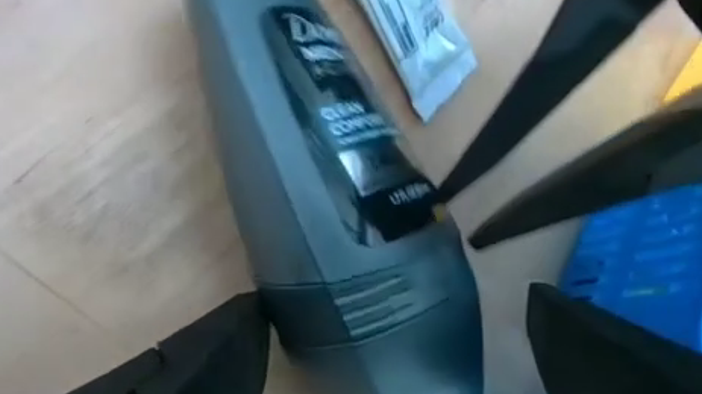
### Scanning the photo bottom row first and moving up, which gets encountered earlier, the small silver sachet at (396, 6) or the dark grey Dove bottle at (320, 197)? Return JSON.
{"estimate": "the dark grey Dove bottle"}

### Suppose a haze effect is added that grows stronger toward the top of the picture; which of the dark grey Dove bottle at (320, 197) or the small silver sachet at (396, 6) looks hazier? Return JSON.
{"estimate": "the small silver sachet"}

